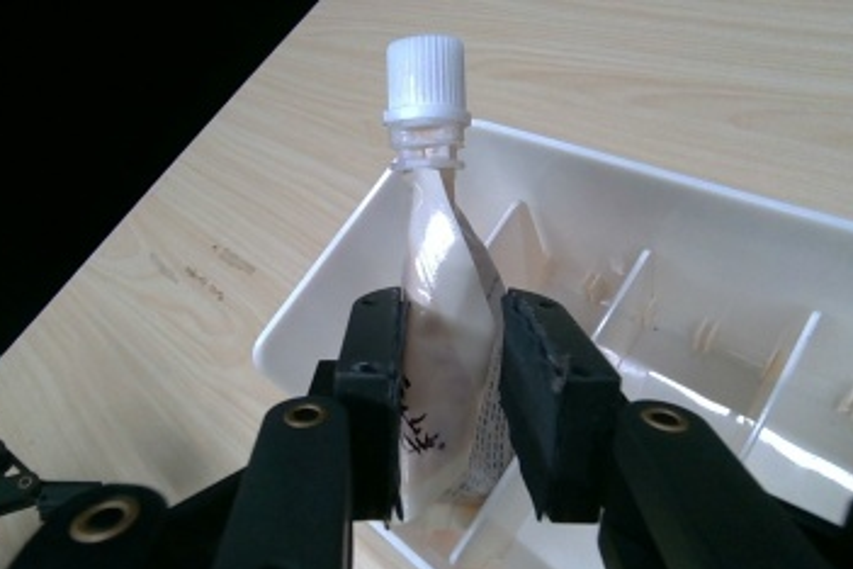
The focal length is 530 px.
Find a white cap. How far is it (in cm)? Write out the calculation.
Location: (433, 103)
Edge pixels: (427, 35), (427, 122)
Size in the image = 122 - 35 = 87 px
Real size ~ 1.7 cm
Depth = focal length * real size / size in the image = 530 * 1.7 / 87 = 10.4 cm
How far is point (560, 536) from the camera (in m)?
0.20
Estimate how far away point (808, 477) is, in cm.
18.4
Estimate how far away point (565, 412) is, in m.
0.07
